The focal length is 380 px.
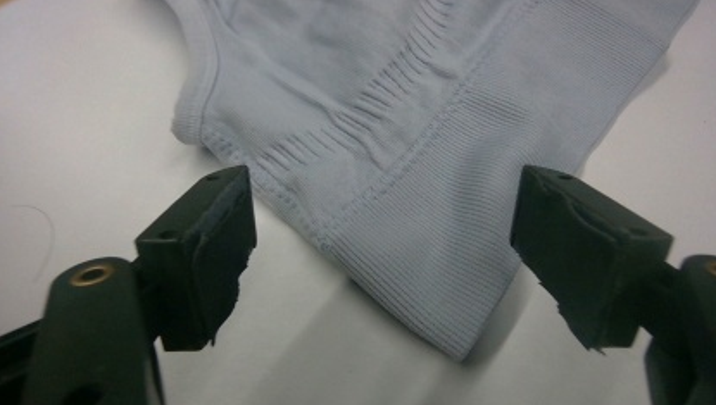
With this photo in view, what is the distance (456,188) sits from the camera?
0.455 ft

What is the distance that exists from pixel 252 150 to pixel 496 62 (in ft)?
0.361

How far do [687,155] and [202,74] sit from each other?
0.657 feet

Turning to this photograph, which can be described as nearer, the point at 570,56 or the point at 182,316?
the point at 182,316

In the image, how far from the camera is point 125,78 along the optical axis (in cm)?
21.0

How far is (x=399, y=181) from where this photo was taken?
0.143 m

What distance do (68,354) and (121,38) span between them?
0.818 ft

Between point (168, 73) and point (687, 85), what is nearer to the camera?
point (687, 85)

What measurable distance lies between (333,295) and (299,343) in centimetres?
1.8

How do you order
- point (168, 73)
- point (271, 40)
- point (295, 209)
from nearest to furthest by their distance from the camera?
point (295, 209), point (271, 40), point (168, 73)

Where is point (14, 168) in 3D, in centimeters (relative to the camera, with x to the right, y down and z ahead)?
(-16.4, -1.6, 17.8)

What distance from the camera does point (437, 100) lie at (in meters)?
0.154

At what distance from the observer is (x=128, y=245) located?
144 millimetres

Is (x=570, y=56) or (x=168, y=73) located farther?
(x=168, y=73)

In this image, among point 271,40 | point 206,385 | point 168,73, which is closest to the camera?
point 206,385

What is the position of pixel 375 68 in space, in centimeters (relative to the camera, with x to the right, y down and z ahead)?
(0.7, -5.7, 15.9)

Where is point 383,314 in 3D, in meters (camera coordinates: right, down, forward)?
(0.008, 0.036, 0.118)

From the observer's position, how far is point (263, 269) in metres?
0.132

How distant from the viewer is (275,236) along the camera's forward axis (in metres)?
0.139

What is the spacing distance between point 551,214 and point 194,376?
4.37 inches

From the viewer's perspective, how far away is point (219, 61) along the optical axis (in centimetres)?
17.6

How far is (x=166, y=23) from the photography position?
24.0cm
